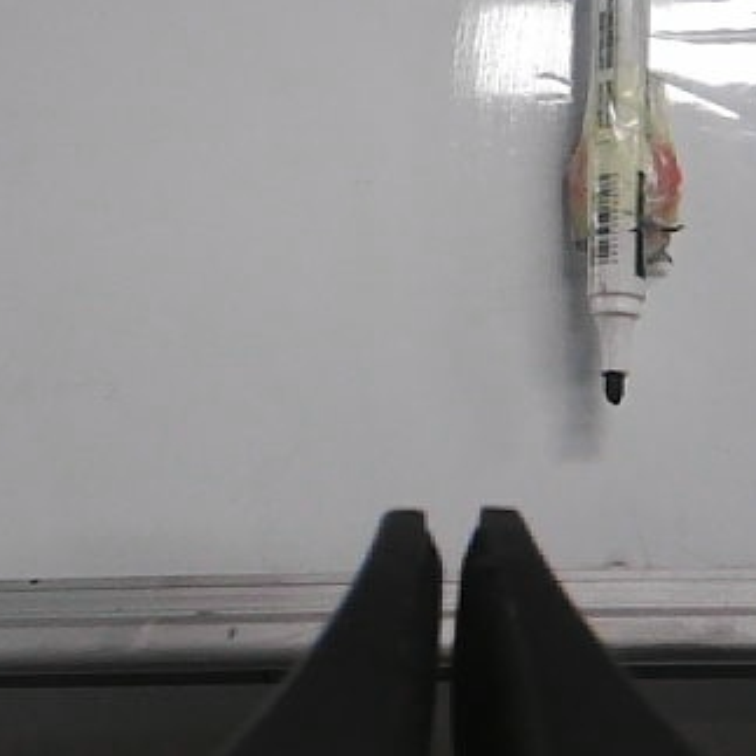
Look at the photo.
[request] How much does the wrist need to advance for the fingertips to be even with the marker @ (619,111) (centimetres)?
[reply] 19.2 centimeters or so.
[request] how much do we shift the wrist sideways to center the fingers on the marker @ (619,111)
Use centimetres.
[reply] Should be 4.6 centimeters right.
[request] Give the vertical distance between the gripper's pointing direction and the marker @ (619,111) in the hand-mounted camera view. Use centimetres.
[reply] The marker @ (619,111) is 0.5 centimeters up.
